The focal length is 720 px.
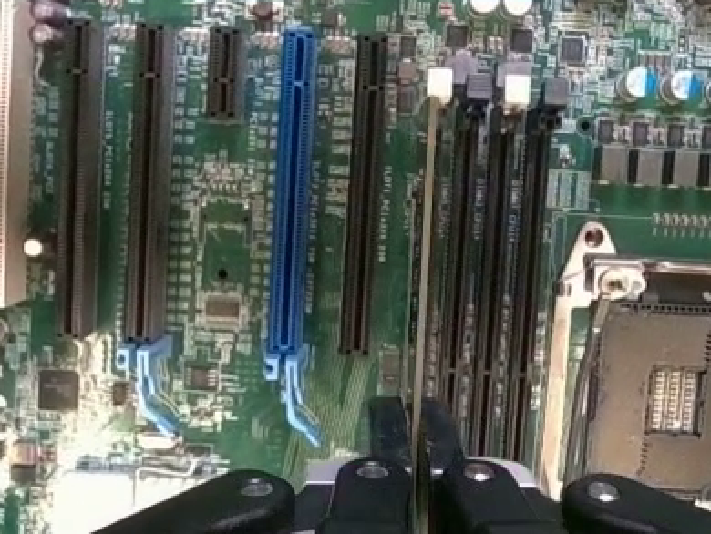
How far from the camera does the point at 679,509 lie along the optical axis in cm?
10.1

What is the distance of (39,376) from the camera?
0.21 m

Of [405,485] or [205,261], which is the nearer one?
[405,485]

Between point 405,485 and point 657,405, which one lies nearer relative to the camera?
point 405,485

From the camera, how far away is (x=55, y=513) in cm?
21.4

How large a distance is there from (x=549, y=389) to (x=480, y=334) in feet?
0.09

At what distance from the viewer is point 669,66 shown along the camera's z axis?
20.3cm

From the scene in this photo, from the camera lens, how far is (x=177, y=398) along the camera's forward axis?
0.697 ft

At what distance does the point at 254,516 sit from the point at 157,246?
11.4 cm

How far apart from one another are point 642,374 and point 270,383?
109 millimetres

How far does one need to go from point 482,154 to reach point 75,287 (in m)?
0.12

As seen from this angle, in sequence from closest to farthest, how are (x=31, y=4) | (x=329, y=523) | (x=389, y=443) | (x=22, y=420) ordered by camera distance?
1. (x=329, y=523)
2. (x=389, y=443)
3. (x=31, y=4)
4. (x=22, y=420)

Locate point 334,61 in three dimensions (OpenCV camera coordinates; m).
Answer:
(-0.006, -0.059, 0.201)

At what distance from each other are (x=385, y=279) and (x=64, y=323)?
90mm

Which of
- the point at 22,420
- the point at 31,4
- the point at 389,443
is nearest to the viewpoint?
the point at 389,443

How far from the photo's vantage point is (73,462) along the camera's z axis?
21.4 centimetres

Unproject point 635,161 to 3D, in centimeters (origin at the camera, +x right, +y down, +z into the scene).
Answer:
(7.9, -3.0, 20.1)

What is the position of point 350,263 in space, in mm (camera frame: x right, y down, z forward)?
(-1, -1, 202)

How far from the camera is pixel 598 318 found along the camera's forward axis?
0.21 meters

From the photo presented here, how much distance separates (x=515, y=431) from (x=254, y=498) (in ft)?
0.41

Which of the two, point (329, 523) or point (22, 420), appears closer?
point (329, 523)

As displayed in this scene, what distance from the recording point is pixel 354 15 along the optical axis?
0.20 m

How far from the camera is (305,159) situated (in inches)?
7.82
